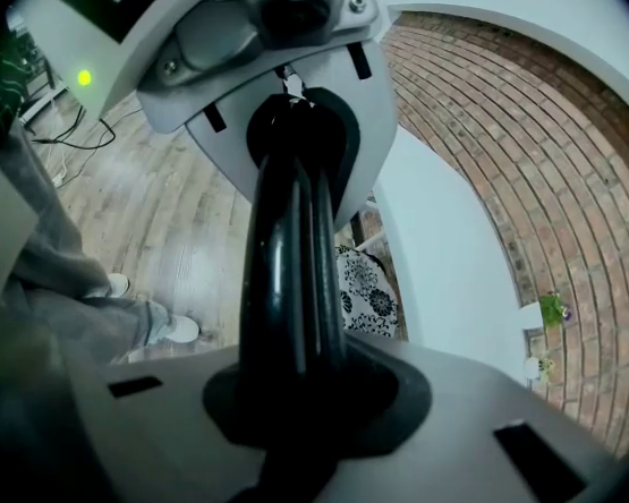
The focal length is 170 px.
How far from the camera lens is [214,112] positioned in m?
0.063

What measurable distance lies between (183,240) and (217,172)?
18.57 inches

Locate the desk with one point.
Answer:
(435, 262)

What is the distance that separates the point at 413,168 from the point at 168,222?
983 mm

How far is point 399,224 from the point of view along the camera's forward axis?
5.73 inches

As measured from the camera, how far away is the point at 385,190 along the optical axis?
0.525 feet

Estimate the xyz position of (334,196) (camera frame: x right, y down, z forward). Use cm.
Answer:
(1.3, -3.6, 10.8)

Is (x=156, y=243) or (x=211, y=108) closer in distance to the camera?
(x=211, y=108)

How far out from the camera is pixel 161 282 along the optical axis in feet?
1.958

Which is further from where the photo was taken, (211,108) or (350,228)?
(350,228)

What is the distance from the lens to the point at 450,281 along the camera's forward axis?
0.153 metres

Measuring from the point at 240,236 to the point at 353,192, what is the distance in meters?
0.834

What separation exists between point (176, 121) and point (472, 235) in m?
0.417

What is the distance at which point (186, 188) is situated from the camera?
30.38 inches

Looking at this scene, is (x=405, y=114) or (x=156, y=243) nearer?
(x=156, y=243)

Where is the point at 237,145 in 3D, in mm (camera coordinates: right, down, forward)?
(-43, -58, 79)

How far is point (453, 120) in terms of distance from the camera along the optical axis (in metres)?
0.511

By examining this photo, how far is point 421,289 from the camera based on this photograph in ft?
0.411

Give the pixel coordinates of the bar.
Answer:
[285, 216]

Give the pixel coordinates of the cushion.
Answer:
[366,290]
